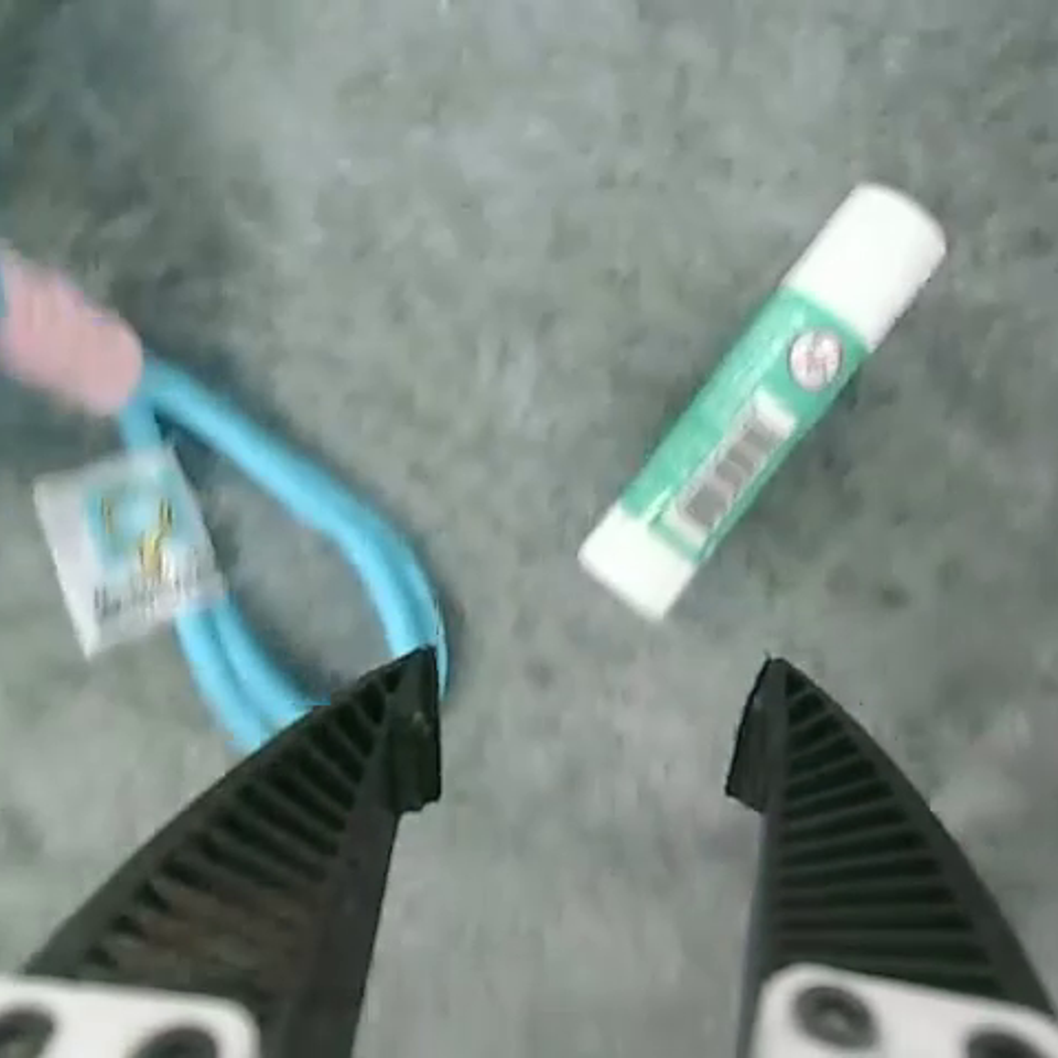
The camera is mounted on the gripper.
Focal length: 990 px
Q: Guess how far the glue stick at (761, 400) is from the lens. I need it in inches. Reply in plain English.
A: From where the picture was taken, the glue stick at (761, 400) is about 7.1in away.
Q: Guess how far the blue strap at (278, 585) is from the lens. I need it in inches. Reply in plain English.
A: From where the picture was taken, the blue strap at (278, 585) is about 7.6in away.
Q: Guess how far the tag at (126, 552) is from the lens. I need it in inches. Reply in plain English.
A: From where the picture was taken, the tag at (126, 552) is about 7.6in away.
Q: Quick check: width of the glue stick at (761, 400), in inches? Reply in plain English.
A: The physical width of the glue stick at (761, 400) comes out to 0.8in.
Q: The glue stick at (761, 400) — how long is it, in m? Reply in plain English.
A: The longest side of the glue stick at (761, 400) is approximately 0.090m.
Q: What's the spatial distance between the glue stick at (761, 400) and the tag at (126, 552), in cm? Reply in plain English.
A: The straight-line distance between the glue stick at (761, 400) and the tag at (126, 552) is 12.4cm.
